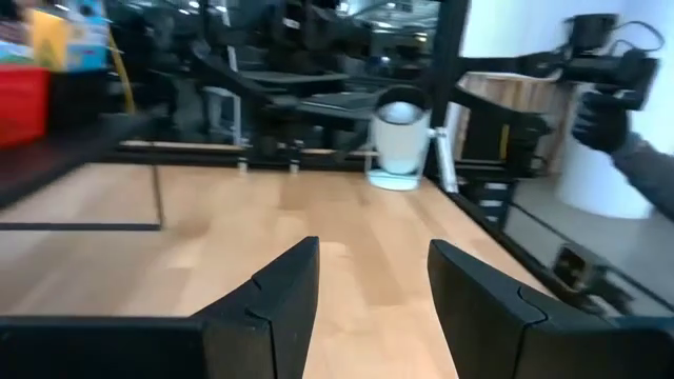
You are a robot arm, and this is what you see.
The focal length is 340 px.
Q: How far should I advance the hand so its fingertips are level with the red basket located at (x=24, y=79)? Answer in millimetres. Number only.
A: 165
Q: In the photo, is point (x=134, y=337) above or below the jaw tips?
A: below
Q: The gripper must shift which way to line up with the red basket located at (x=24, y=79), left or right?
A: left
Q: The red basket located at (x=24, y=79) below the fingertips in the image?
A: no
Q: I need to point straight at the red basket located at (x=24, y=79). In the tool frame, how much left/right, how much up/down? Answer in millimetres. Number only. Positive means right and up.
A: (-243, 49)
